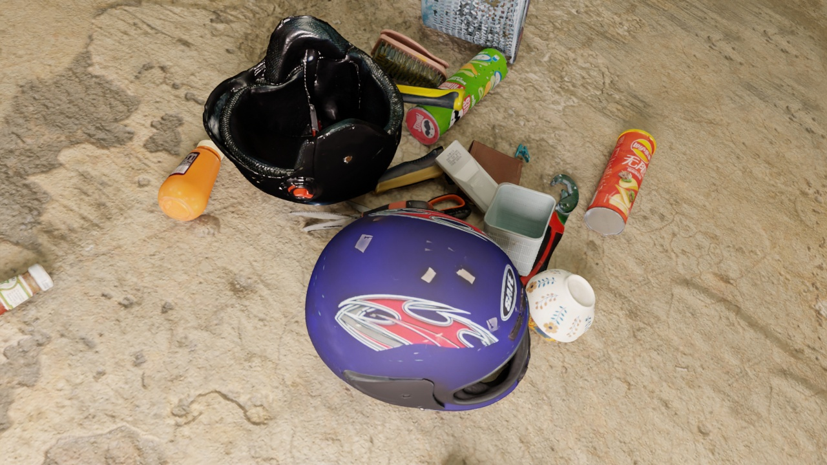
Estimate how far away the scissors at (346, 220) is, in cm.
84.9
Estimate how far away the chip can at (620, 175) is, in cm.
105.1
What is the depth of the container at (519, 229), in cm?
90.7
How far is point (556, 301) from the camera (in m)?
0.856
